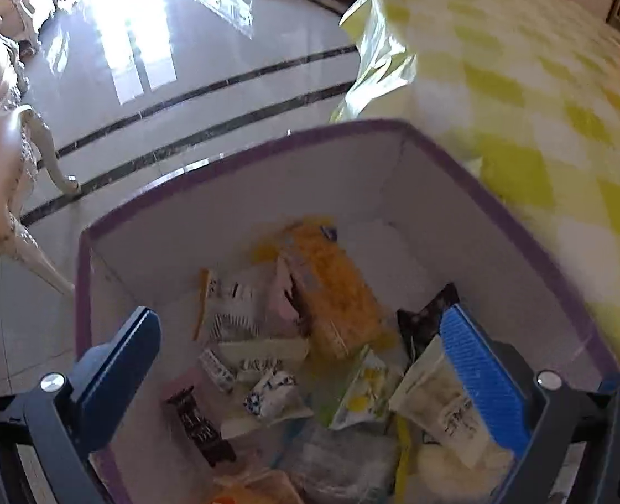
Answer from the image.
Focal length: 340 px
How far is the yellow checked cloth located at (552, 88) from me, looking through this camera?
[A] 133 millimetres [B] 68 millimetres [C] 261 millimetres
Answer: C
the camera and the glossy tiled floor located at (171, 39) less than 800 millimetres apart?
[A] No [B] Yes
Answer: A
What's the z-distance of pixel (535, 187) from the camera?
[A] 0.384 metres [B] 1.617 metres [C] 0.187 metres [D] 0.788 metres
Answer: C
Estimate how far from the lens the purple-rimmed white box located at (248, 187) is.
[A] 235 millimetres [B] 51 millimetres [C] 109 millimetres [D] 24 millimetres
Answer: A
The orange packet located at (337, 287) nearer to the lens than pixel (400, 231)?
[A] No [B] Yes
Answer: B
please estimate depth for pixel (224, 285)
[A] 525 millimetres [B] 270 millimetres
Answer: B
